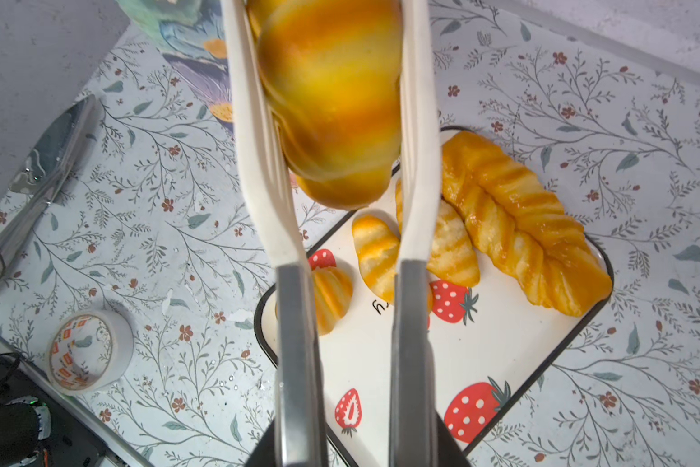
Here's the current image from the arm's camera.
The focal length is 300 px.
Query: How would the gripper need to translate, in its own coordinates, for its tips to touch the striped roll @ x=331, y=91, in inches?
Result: Left by 0.4 in; up by 3.4 in; forward by 1.6 in
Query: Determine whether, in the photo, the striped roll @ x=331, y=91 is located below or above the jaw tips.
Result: Above
